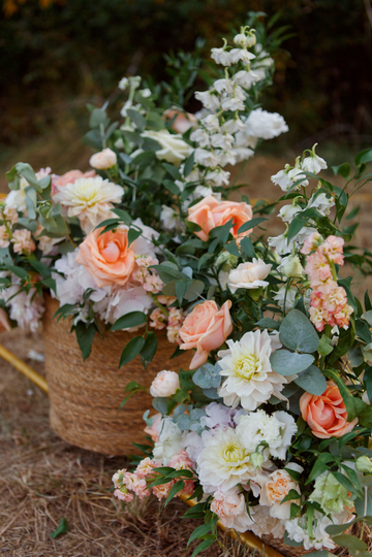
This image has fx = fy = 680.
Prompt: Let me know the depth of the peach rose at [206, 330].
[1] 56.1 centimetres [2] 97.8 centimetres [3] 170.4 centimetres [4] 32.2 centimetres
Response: 2

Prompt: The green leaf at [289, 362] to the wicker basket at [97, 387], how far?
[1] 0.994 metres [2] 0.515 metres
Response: 2

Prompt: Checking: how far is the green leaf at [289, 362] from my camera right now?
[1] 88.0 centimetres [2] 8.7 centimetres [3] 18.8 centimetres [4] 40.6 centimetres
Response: 1

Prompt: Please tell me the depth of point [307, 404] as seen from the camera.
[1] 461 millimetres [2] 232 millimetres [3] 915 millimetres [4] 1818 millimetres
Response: 3

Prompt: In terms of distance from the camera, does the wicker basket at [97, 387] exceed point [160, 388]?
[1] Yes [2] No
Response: 1

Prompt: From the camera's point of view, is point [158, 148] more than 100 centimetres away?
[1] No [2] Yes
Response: 2

